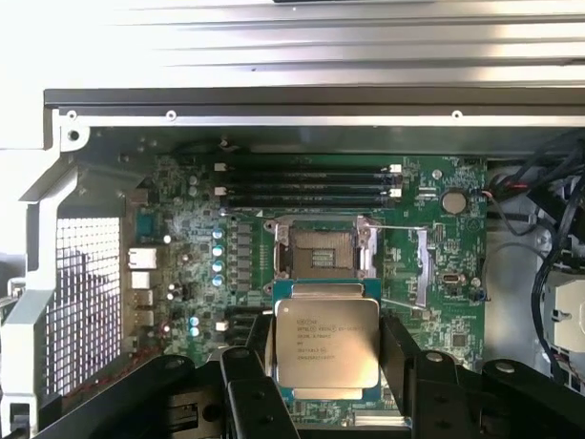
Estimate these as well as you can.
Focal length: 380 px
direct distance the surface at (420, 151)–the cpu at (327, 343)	218 millimeters
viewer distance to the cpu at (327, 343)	140 millimeters
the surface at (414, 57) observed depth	352 millimeters
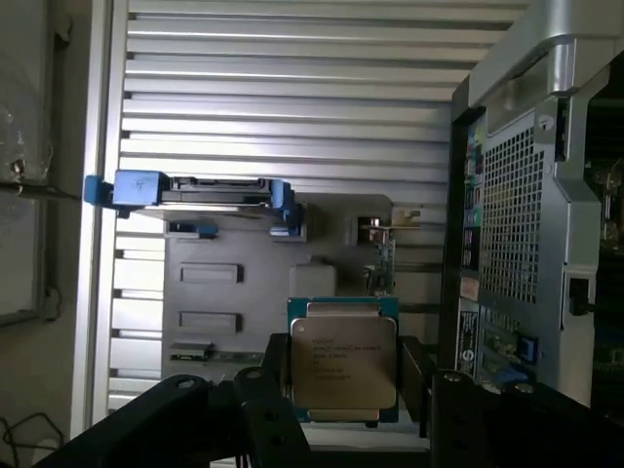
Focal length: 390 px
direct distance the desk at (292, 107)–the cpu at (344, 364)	300 millimeters
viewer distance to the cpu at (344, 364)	136 millimeters
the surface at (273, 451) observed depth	69 millimeters
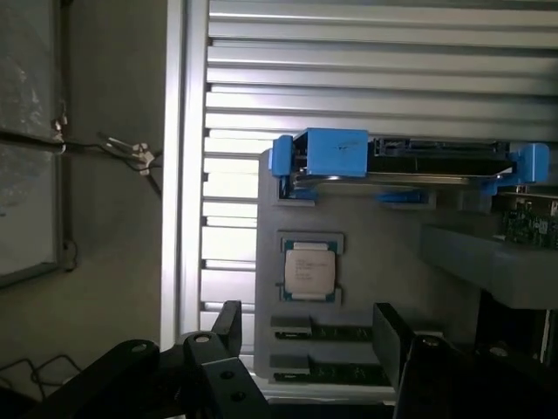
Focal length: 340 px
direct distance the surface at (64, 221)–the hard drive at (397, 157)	1285 millimeters
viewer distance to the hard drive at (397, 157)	152 millimeters
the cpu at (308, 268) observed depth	293 millimeters
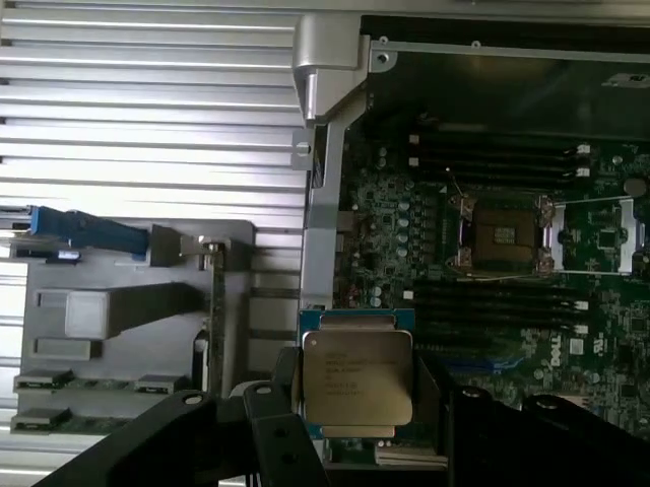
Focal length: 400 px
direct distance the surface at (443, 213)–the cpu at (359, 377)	253 millimeters
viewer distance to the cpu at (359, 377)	142 millimeters
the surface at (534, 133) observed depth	356 millimeters
